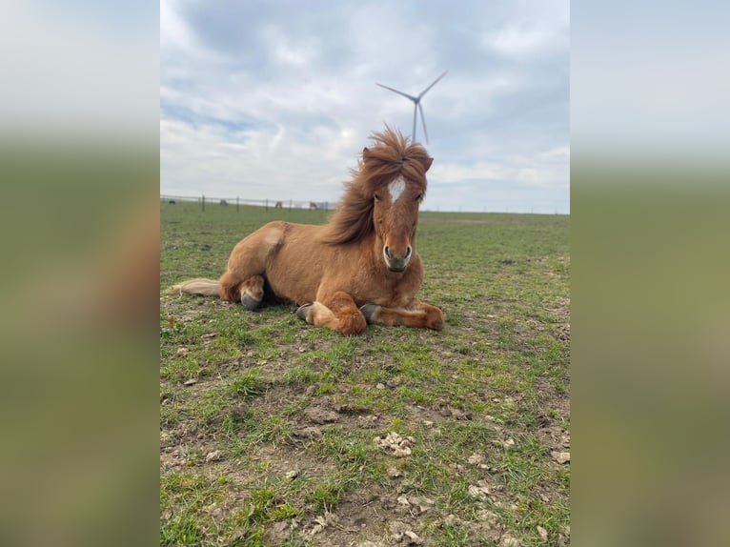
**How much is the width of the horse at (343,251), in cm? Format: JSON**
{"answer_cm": 64.3}

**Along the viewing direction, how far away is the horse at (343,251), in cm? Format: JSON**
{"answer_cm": 252.0}

